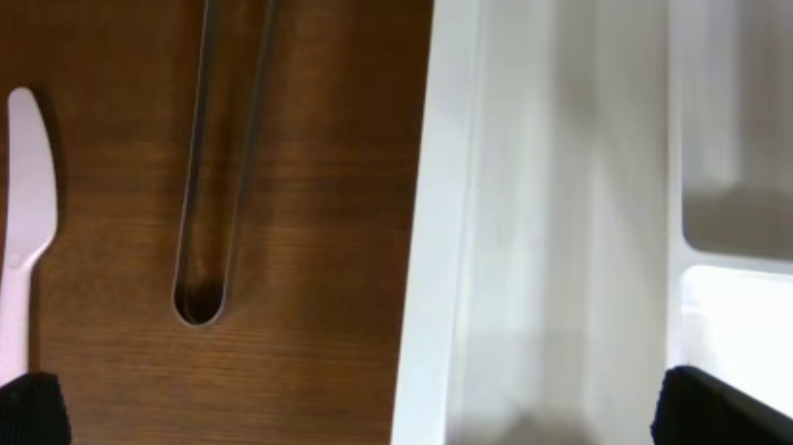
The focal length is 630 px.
**Tell me the sideways offset of the white plastic knife near (18, 259) relative to the end effector. In millimetres, please. Reply in plain English.**
Around 149 mm left.

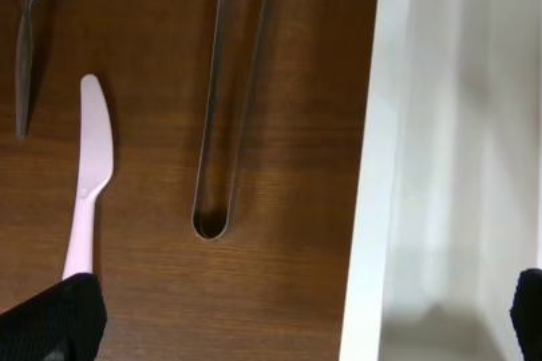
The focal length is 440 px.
**Tell me the sideways offset of the tray near (485, 100) relative to the end effector. In millimetres, please. Reply in plain English.**
Around 112 mm right.

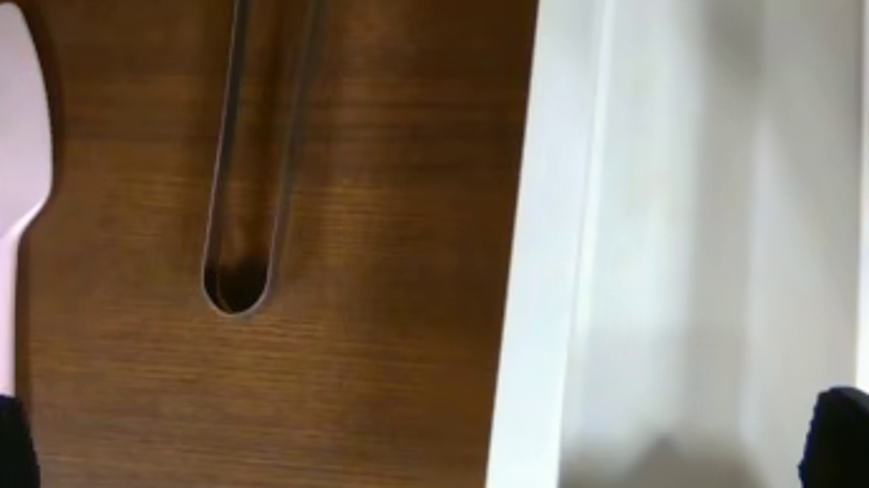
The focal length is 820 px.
**Tell me the sideways offset of the white knife near (8, 197) relative to the end effector. In millimetres, please. Reply in plain English.**
Around 139 mm left.

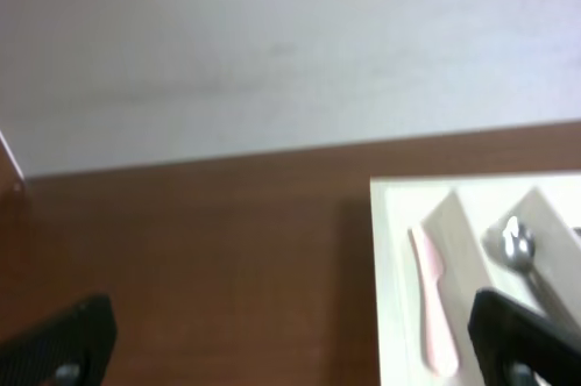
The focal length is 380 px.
**Tell me the sideways offset of the pink knife near (429, 297) relative to the end effector. In millimetres, please. Reply in plain English.**
Around 124 mm right.

